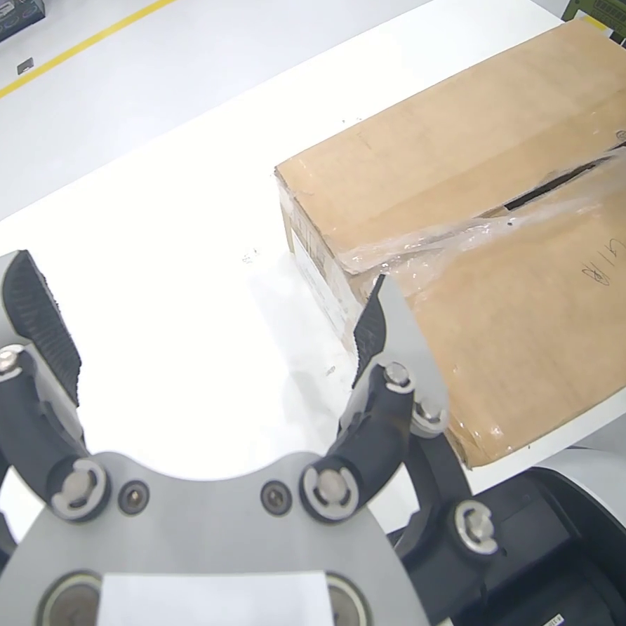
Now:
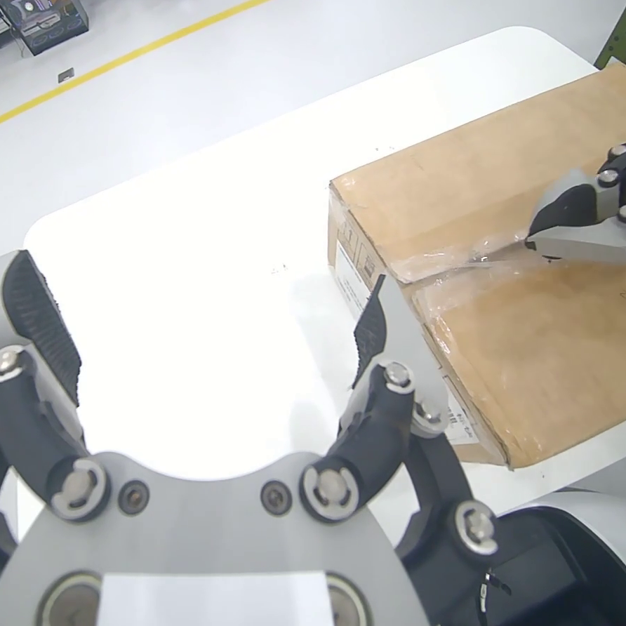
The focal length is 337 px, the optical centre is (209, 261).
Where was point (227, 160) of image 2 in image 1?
[183, 148]
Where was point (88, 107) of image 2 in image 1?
[50, 99]
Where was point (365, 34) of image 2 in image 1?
[330, 2]
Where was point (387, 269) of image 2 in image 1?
[335, 259]
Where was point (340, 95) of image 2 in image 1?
[297, 70]
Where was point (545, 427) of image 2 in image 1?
[503, 420]
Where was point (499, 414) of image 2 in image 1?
[453, 410]
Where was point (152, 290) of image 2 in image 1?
[114, 292]
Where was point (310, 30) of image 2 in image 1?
[274, 2]
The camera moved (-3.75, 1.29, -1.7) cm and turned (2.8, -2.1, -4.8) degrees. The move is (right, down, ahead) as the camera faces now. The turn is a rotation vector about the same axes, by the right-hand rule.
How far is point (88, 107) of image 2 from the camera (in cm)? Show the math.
In image 1: (50, 99)
Lens distortion: small
Without the rotation = (50, 99) rotated by (-2.8, 2.1, 4.8) degrees = (81, 109)
Shift in x = 81 - 88 = -7 px, too small to triangulate
Estimated depth ≈ 192.5 cm
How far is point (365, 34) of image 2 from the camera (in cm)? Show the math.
In image 1: (330, 2)
Lens distortion: too large to triangulate
Estimated depth ≈ 162.7 cm
